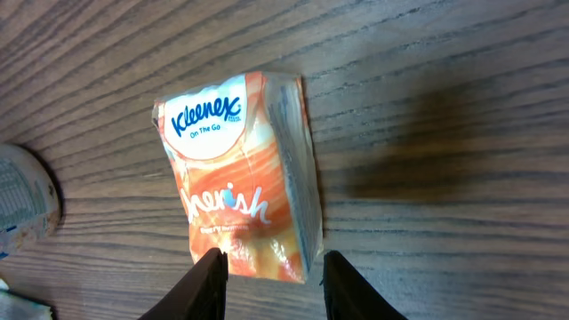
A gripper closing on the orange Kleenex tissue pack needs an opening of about 5.2 cm.
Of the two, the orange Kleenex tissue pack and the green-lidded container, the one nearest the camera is the orange Kleenex tissue pack.
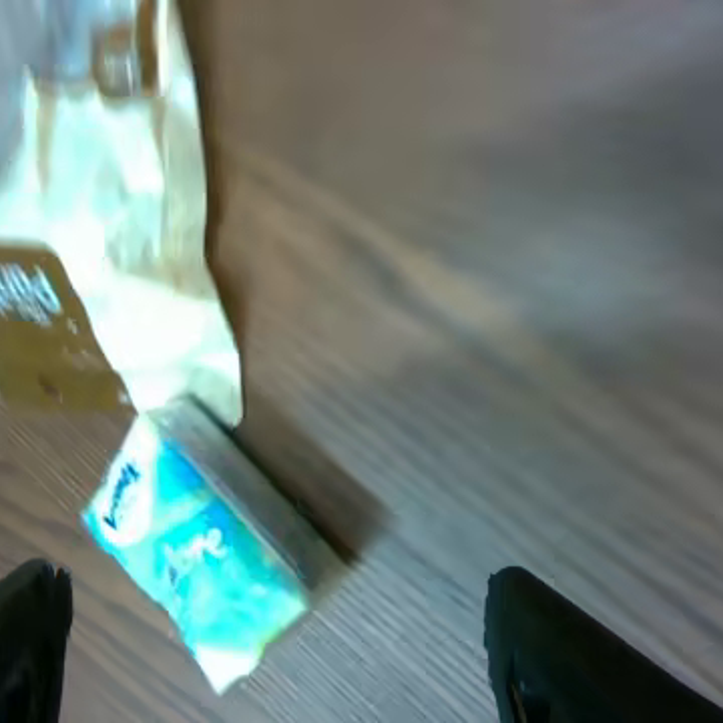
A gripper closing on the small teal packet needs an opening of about 4.9 cm.
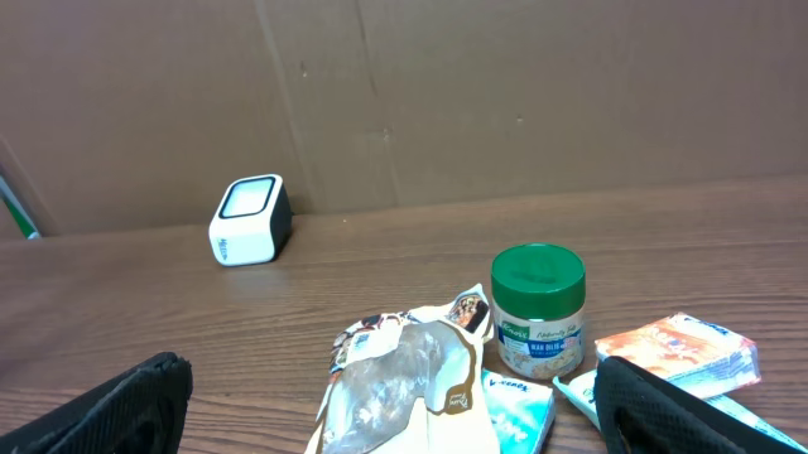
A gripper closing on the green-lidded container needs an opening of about 5.9 cm.
